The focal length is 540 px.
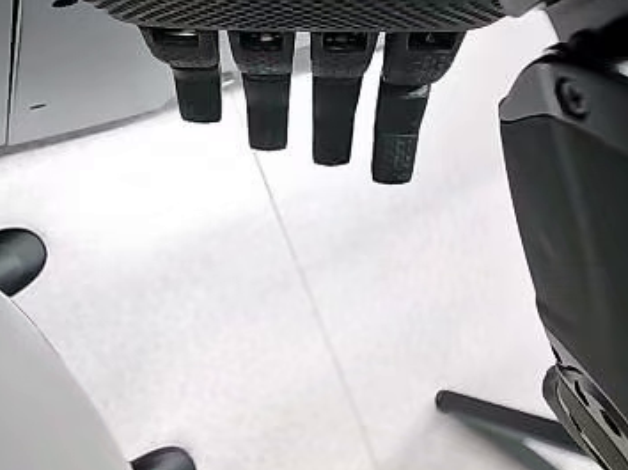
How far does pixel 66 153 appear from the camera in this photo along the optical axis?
21.84 inches

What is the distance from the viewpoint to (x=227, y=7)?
76 mm

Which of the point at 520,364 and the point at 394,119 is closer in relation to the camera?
the point at 394,119

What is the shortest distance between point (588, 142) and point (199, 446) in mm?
615

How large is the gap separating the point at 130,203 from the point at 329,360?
313mm

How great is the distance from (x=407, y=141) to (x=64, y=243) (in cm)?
48.6

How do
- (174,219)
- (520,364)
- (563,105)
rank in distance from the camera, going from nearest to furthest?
(563,105), (174,219), (520,364)

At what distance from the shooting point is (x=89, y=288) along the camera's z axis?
1.840ft

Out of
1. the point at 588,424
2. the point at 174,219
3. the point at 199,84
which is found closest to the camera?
the point at 588,424

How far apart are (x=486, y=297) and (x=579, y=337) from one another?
31.56 inches

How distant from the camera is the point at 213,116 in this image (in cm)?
15.7

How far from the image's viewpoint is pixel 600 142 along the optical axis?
61 millimetres

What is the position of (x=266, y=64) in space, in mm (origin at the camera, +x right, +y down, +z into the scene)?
(-12, -45, 137)

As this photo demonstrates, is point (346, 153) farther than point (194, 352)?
No

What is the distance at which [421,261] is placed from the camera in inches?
30.96

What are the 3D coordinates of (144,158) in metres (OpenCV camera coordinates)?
(-0.190, -0.086, 0.598)

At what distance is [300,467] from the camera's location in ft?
2.184

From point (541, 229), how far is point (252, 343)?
23.38 inches

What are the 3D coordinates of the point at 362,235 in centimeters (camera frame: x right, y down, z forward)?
(6.8, -0.1, 73.8)

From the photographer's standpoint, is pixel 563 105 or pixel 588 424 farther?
pixel 588 424

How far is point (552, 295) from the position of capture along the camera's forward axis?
0.272ft

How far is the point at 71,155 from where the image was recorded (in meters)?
0.558

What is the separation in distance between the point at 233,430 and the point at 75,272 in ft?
0.819
